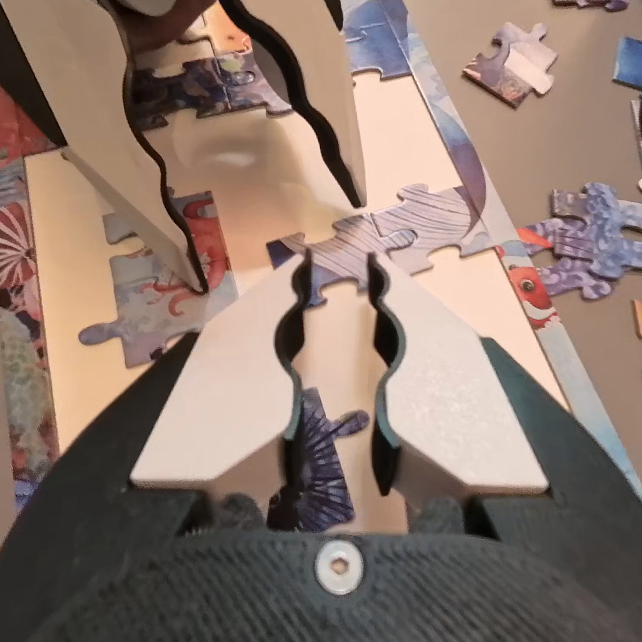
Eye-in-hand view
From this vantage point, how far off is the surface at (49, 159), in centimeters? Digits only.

18.0

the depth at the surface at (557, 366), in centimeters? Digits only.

16.3

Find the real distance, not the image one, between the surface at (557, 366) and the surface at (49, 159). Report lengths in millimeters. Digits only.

238

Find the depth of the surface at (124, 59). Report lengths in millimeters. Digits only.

114

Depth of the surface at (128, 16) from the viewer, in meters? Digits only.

0.143

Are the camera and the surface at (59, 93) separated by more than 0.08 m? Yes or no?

Yes.

